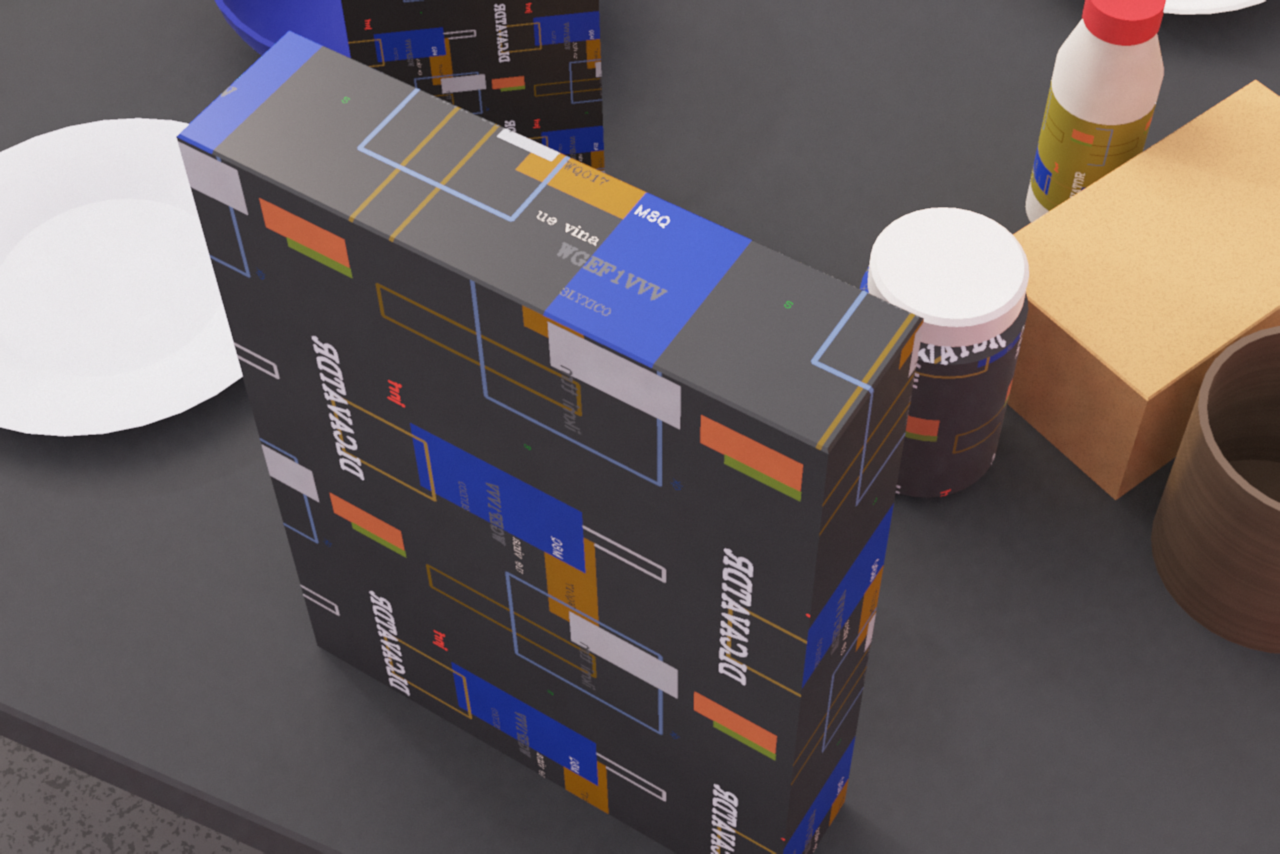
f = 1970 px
What is the distance between the camera and the bottle at <1097, 100>? Answer: Maybe 78.0cm.
Which one is closer to the lens, the spot at pixel <200, 283> or the spot at pixel <459, 171>, in this image? Answer: The spot at pixel <459, 171> sits closer.
What depth would a depth sensor at the camera report for the box at <1150, 289>? Answer: Somewhere near 74.7cm.
Can you measure the box at <1150, 289> to the bottle at <1097, 100>? Answer: Around 8.5cm, point to point.
In terms of distance to the camera, which is greater: the spot at pixel <201, 359> or the jar at <958, 338>? Answer: It's the spot at pixel <201, 359>.
Depth to the spot at pixel <619, 806>, please. Answer: Estimated at 67.9cm.
Guess how far the spot at pixel <1063, 14> is from the lens. Answer: Depth: 93.5cm.
distance camera the spot at pixel <604, 603> Answer: It's roughly 57.5cm from the lens.
